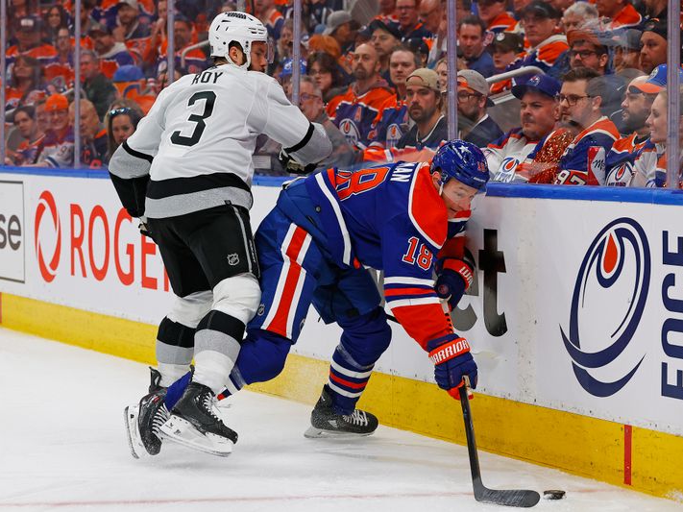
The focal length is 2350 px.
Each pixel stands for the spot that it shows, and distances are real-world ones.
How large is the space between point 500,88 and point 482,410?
1141 mm

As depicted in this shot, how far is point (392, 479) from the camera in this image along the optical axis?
6.59 m

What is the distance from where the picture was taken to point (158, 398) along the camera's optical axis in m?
6.87

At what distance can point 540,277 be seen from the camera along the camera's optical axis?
22.8 feet

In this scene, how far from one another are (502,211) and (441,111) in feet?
3.03

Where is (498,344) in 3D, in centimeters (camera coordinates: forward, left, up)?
(726, -48, -27)

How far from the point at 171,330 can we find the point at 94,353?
3590 millimetres

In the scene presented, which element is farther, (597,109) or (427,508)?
(597,109)

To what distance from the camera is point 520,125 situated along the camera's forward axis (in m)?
7.65

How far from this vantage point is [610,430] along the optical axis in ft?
21.4

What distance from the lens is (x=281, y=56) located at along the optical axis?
946cm

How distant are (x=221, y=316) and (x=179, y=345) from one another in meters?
0.74

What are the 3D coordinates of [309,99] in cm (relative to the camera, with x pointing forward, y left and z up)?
(934, 13, 62)

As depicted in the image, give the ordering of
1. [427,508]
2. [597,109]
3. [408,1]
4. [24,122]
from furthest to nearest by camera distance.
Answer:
1. [24,122]
2. [408,1]
3. [597,109]
4. [427,508]

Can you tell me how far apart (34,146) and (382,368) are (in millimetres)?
4917

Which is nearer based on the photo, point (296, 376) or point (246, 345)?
point (246, 345)

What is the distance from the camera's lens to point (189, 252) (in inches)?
287

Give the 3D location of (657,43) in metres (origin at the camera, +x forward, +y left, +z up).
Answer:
(6.62, -0.89, 0.60)

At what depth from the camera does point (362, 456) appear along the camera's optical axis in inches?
282

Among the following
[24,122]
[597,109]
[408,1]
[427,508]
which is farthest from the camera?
[24,122]

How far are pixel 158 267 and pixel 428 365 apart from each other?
284cm

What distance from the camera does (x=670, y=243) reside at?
20.1 ft

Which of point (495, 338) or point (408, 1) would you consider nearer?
point (495, 338)
